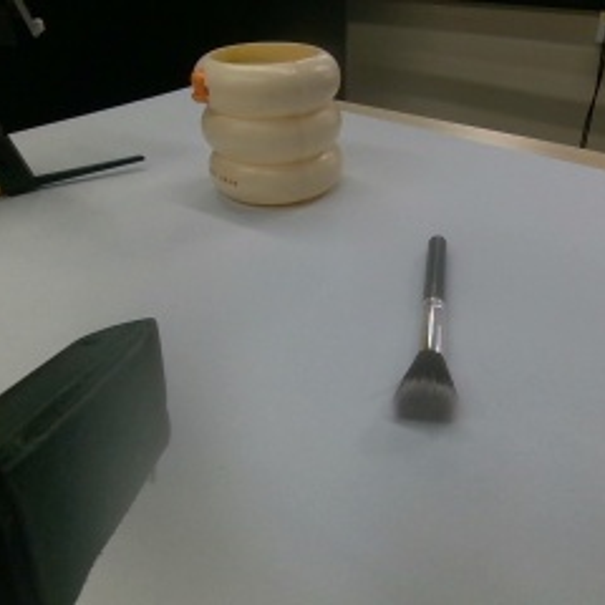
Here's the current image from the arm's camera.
**Please work out how wide the cup at (265, 81) is. Answer in meters. Number only.**
0.095

**Calculate the distance from the makeup brush at (424, 397) to the cup at (265, 81). Answer in meters. Number only.**
0.235

**Need the farther of the makeup brush at (424, 397) and the cup at (265, 81) from the camera.**
cup

